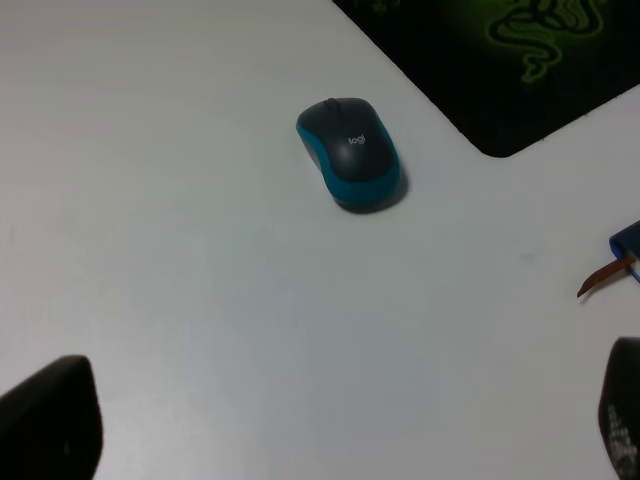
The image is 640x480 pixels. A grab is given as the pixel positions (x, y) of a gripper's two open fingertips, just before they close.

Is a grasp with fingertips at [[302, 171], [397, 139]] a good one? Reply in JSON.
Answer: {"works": true}

